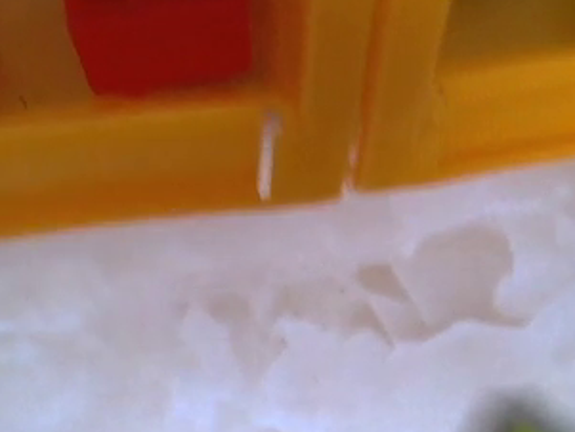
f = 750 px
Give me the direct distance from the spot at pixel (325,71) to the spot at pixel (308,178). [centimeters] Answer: around 2.7 centimetres
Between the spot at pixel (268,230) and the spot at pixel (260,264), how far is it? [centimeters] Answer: around 0.8 centimetres
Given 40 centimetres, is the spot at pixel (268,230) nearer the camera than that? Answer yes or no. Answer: yes
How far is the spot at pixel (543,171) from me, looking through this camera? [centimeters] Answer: around 18.6 centimetres
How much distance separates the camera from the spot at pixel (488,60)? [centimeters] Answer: around 13.8 centimetres
